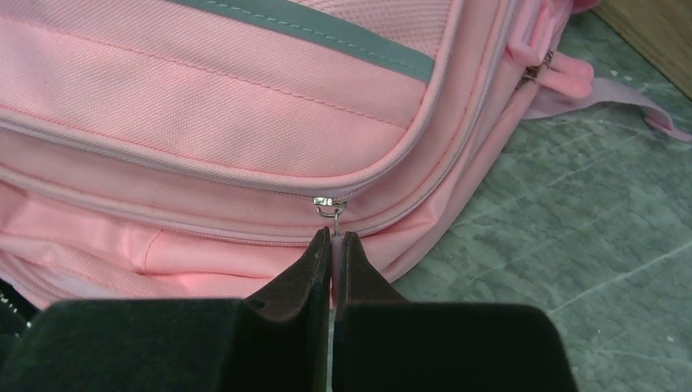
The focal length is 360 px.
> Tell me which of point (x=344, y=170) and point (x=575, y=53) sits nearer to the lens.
Point (x=344, y=170)
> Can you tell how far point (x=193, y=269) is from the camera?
Roughly 0.178 meters
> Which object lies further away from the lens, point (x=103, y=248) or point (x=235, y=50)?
Point (x=103, y=248)
